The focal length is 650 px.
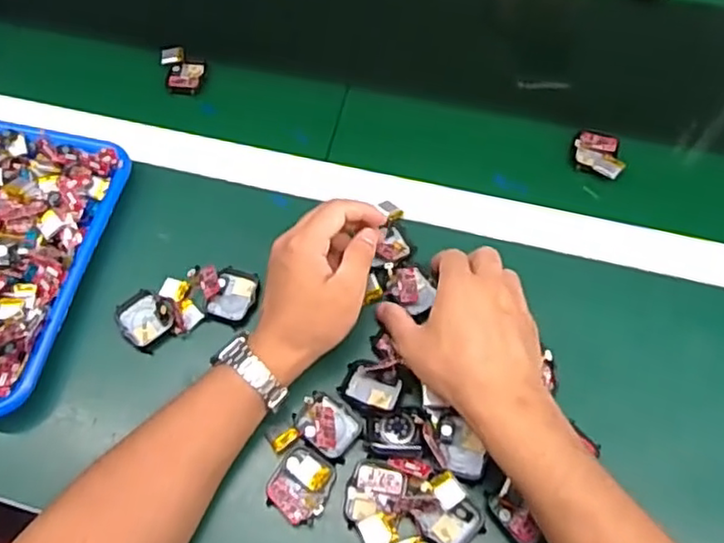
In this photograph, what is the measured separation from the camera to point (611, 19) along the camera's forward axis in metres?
1.149

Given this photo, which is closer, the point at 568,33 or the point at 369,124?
the point at 369,124

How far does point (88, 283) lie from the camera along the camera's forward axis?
498 mm

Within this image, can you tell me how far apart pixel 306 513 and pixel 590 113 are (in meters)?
1.014

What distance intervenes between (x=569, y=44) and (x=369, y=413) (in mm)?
967

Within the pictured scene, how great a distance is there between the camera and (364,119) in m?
0.616

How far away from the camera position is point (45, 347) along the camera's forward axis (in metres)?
0.465

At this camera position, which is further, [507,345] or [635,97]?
[635,97]

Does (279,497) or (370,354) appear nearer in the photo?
(279,497)

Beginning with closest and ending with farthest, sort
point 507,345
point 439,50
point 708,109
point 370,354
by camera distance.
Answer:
1. point 507,345
2. point 370,354
3. point 708,109
4. point 439,50

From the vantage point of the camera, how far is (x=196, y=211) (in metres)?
0.547

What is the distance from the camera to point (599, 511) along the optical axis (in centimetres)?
38.6

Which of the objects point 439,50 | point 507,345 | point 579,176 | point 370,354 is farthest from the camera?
point 439,50

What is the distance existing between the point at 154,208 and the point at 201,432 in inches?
8.19

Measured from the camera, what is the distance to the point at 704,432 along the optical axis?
49.5 centimetres

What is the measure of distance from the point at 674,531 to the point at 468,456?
0.446 ft

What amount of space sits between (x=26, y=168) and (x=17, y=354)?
170 mm

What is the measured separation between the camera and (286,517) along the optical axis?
1.449ft

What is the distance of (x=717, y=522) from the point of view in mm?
469

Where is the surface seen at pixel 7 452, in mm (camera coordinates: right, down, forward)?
(-257, 131, 456)

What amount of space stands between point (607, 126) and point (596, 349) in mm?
828

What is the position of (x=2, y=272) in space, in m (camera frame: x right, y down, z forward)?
(-0.286, 0.001, 0.491)

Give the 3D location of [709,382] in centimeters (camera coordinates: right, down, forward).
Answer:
(25.0, 7.9, 51.1)
